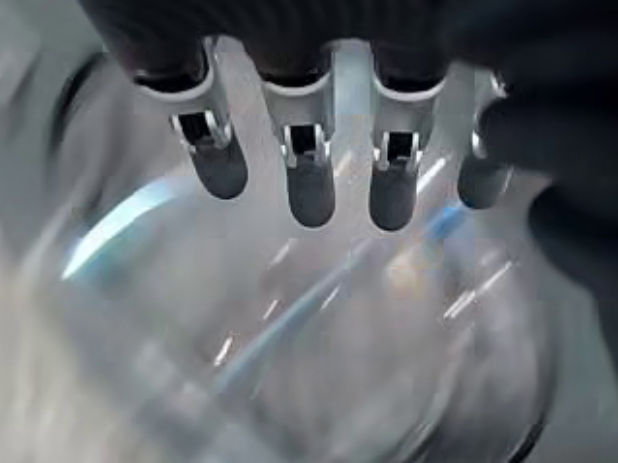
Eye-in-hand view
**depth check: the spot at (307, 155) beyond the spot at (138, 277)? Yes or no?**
no

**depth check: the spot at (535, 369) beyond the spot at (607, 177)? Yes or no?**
yes

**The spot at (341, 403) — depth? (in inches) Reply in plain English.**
In camera coordinates, the spot at (341, 403) has a depth of 13.6 inches.

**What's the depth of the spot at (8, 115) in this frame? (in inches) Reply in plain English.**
Judging by eye, the spot at (8, 115) is 13.5 inches from the camera.

